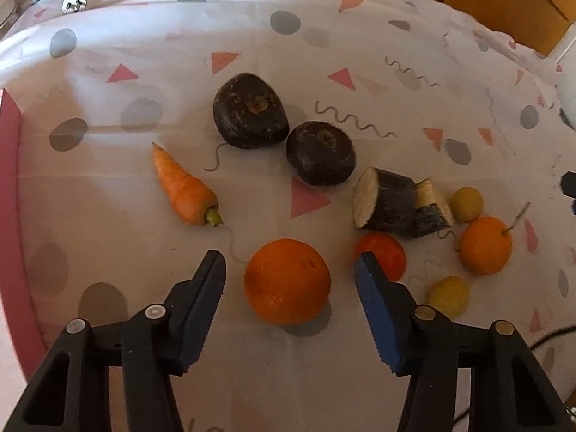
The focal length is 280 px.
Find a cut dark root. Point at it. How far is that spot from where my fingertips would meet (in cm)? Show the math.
Where the fingertips would meet: at (289, 255), depth ≈ 13.1 cm
Cut dark root: at (398, 205), depth ≈ 14.5 cm
Ahead = object depth − fingertip depth = 14.5 − 13.1 = 1.4 cm
Right of the fingertips ≈ 5.9 cm
Down from the fingertips ≈ -2.1 cm
Straight-line distance = √(ahead² + right² + down²) = √(1.4² + 5.9² + (-2.1)²) = 6.4 cm
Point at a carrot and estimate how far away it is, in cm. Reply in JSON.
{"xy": [184, 189], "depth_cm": 13.6}
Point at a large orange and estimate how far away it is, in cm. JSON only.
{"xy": [286, 280], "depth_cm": 11.2}
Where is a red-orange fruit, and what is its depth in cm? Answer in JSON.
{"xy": [384, 252], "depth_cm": 13.8}
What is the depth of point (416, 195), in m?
0.148
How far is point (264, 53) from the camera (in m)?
0.228
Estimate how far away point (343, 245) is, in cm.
15.8
